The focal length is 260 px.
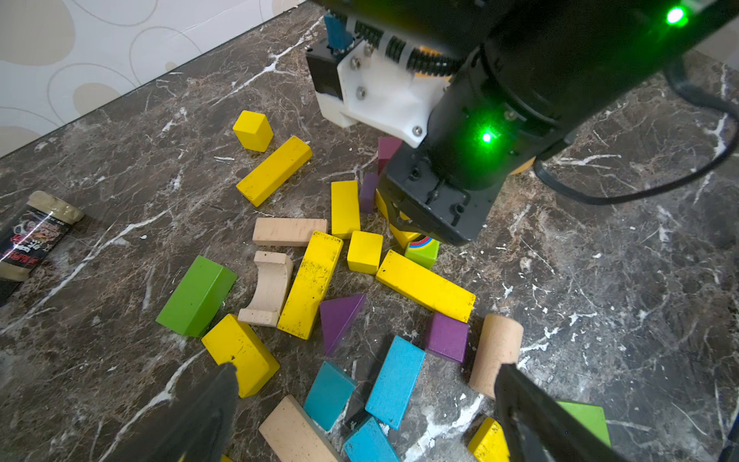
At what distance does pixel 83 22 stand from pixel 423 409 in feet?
1.896

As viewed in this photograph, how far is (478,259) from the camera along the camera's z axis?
0.879ft

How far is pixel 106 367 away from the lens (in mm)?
232

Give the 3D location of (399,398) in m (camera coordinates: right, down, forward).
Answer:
(0.026, 0.127, 0.208)

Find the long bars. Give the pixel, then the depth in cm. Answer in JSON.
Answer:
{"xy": [425, 285], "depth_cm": 24.3}

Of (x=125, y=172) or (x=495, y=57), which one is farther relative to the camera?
(x=125, y=172)

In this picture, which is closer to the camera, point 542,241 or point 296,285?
point 296,285

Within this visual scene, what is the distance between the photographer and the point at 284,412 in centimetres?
20.5

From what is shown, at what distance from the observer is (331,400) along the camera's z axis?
7.90 inches

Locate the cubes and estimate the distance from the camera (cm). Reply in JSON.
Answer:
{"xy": [252, 129], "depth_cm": 30.0}

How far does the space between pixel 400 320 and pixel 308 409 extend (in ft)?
0.341

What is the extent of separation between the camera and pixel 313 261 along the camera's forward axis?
0.797 feet

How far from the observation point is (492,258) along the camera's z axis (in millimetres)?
268

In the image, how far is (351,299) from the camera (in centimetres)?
22.4

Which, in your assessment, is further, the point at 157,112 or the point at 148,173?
the point at 157,112

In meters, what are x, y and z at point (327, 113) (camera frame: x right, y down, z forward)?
(-0.029, -0.081, 0.193)

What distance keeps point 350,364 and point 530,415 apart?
0.179 meters

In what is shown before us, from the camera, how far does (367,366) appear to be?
231mm

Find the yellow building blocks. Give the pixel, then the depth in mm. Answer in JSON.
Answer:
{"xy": [310, 285], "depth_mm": 238}

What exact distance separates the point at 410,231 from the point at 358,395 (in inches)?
5.50
